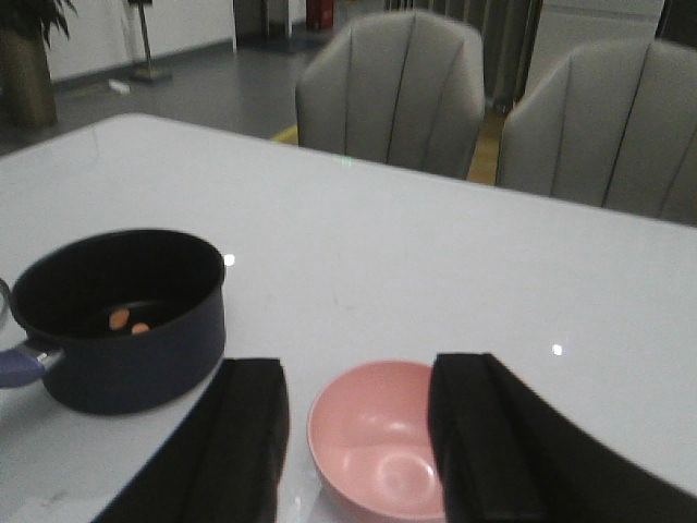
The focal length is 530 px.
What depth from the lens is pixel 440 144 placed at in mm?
1291

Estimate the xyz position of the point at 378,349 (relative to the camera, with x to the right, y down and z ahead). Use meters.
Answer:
(0.032, 0.099, 0.527)

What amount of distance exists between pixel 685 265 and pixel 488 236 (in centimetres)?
24.5

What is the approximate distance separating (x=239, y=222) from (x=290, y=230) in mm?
75

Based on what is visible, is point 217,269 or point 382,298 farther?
point 382,298

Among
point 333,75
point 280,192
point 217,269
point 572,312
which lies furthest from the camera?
point 333,75

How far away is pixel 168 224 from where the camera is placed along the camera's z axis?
0.73 metres

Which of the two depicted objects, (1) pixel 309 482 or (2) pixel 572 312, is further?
(2) pixel 572 312

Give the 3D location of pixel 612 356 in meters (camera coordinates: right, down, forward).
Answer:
(0.262, 0.106, 0.531)

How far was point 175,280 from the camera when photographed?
0.56 m

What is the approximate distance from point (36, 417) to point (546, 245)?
60.6 cm

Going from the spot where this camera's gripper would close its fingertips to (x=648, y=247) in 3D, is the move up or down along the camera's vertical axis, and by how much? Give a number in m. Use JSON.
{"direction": "up", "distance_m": 0.033}

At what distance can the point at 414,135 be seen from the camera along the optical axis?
1.36 m

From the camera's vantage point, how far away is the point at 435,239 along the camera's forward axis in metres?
0.72

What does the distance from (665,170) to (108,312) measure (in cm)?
108.9

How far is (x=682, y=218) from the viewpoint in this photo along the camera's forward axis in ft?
3.62

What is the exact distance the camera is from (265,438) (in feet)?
0.29

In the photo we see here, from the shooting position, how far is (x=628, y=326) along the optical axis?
1.883 feet

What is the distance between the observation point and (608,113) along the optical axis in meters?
1.16

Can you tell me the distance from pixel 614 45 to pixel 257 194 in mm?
873

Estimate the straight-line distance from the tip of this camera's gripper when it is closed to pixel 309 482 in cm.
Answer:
31.4

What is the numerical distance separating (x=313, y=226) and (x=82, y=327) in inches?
12.79

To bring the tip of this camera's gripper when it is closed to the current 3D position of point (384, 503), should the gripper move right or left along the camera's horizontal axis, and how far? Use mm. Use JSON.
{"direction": "right", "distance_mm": 24}

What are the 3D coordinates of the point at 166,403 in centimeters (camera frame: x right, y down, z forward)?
(-15.1, 13.0, 45.5)

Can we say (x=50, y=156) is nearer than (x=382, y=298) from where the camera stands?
No

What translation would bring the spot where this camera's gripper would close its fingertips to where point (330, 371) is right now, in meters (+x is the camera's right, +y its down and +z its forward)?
(-0.017, 0.082, 0.383)

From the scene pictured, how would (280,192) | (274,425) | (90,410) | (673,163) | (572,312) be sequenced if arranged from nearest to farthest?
(274,425)
(90,410)
(572,312)
(280,192)
(673,163)
